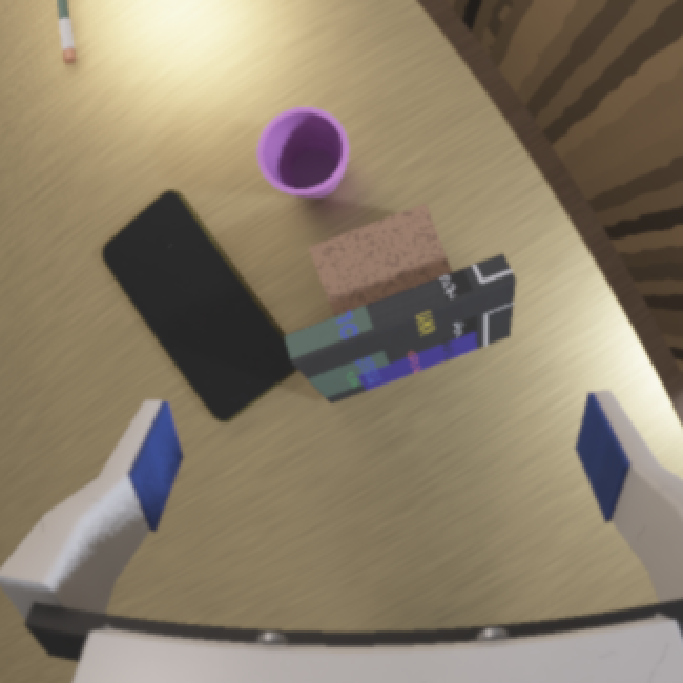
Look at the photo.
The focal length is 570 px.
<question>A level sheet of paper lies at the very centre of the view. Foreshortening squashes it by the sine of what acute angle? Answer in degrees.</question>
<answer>84</answer>
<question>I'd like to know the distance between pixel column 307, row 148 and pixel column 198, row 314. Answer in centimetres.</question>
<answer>13.3</answer>
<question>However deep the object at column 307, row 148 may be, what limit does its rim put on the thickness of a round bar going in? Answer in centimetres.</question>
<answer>4.6</answer>
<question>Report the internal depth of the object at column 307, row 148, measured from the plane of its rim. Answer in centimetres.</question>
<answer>5.8</answer>
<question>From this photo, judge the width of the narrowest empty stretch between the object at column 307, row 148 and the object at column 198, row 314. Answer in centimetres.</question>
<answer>6.2</answer>
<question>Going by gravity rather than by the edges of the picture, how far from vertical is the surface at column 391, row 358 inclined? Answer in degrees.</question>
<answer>28</answer>
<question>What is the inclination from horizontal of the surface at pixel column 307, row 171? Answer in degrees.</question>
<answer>1</answer>
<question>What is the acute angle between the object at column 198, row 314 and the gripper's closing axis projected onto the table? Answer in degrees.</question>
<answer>54</answer>
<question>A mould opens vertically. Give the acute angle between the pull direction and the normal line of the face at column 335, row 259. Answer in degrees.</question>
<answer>0</answer>
